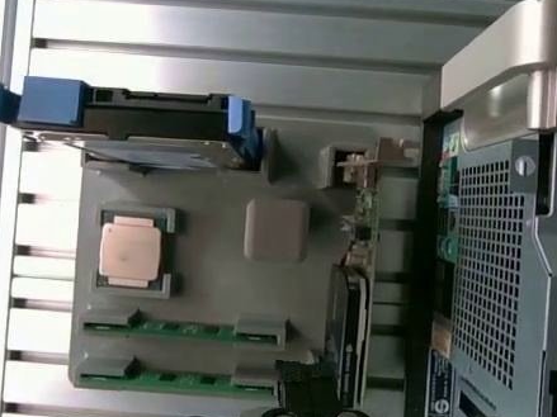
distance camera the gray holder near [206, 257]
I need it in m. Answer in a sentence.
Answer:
The estimated depth of the gray holder near [206, 257] from the camera is 0.371 metres.
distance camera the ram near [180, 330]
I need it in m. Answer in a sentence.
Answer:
The estimated depth of the ram near [180, 330] from the camera is 0.356 metres.
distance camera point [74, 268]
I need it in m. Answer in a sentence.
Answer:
The estimated depth of point [74, 268] from the camera is 0.375 metres.
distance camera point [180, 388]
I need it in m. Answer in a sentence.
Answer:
The estimated depth of point [180, 388] from the camera is 0.353 metres.
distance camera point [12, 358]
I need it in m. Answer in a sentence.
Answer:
The estimated depth of point [12, 358] from the camera is 0.384 metres.
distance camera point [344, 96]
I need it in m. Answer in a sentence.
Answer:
The estimated depth of point [344, 96] from the camera is 0.377 metres.
